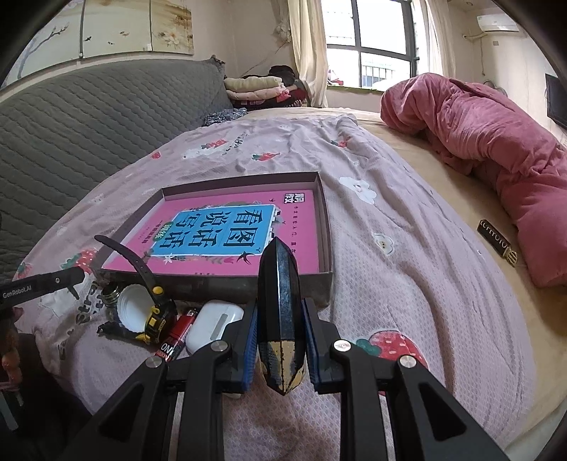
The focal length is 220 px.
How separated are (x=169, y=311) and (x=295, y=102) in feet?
6.740

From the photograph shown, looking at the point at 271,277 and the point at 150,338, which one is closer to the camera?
the point at 271,277

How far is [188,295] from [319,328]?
154 millimetres

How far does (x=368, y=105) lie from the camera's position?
2.216 m

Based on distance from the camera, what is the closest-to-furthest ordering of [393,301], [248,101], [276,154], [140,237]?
1. [393,301]
2. [140,237]
3. [276,154]
4. [248,101]

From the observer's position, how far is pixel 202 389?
0.170ft

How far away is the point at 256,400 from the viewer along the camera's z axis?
0.129 m

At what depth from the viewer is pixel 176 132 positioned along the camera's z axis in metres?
1.005

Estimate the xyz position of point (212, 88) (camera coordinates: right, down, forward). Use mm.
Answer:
(-528, -1219, 1262)

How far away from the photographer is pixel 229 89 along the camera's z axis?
1.519 m

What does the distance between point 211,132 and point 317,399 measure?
3.165 feet

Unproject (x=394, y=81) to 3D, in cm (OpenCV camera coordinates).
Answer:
(178.8, -265.8, 233.2)

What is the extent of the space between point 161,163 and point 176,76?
0.895 m

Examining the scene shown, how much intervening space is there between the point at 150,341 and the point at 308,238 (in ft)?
0.651

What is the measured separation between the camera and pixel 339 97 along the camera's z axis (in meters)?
2.244

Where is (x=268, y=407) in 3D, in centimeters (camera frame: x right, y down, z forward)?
(-1.0, 11.3, 12.4)

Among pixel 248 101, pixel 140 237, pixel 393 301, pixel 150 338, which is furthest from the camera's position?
pixel 248 101

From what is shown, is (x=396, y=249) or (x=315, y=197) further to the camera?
(x=315, y=197)

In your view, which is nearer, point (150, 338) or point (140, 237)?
point (150, 338)

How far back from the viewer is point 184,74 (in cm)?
97.5

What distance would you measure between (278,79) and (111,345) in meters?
2.098

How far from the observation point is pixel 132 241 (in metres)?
0.289

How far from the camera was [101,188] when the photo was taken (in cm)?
49.6
